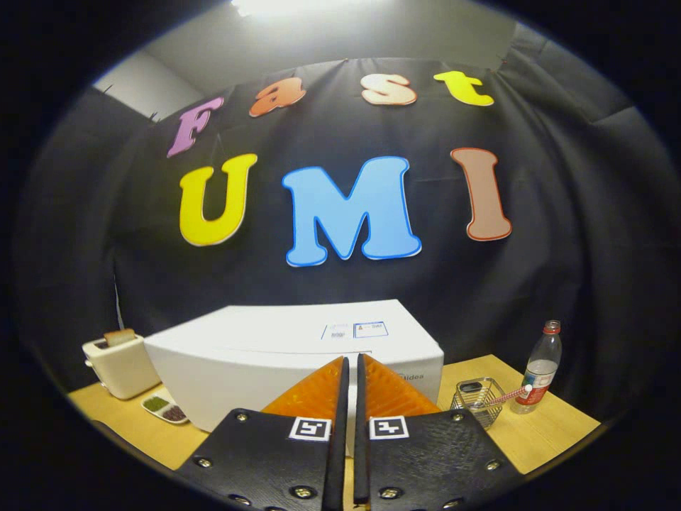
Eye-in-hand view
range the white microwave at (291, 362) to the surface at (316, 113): 736 millimetres.
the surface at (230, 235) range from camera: 586 millimetres.
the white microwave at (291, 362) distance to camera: 193 millimetres.
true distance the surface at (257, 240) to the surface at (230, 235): 90 millimetres.
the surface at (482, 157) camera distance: 508 millimetres.
